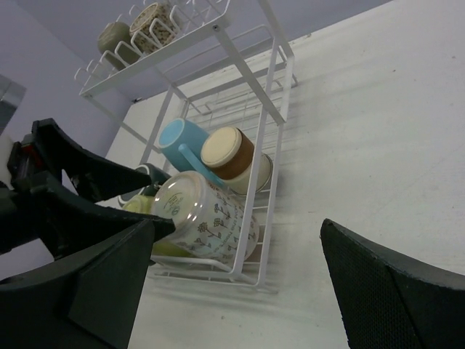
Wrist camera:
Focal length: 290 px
the white cup at 211,218 approach depth from the gripper tips ... 8.2 cm
left/right shift for the white cup at 211,218 ... left 2.8 cm
